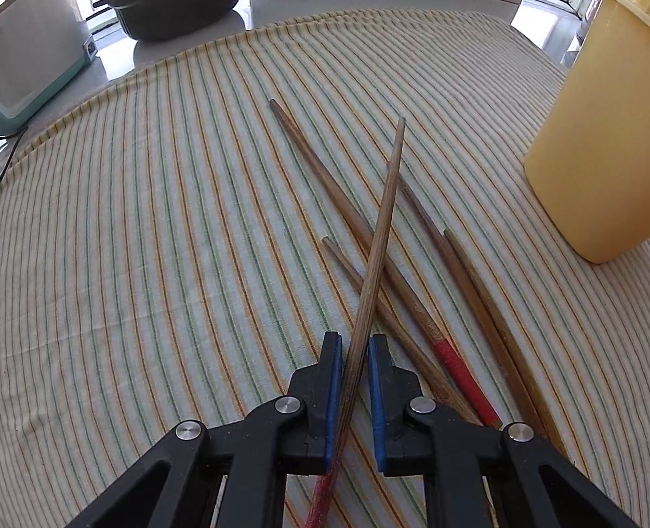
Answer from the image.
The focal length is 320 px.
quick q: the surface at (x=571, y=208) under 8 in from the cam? yes
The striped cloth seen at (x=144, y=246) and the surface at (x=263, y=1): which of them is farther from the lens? surface at (x=263, y=1)
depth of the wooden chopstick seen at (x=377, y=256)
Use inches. 5.4
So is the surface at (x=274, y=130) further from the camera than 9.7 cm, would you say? yes
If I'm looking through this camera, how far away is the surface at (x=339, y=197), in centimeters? 15.3
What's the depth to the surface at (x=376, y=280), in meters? 0.134
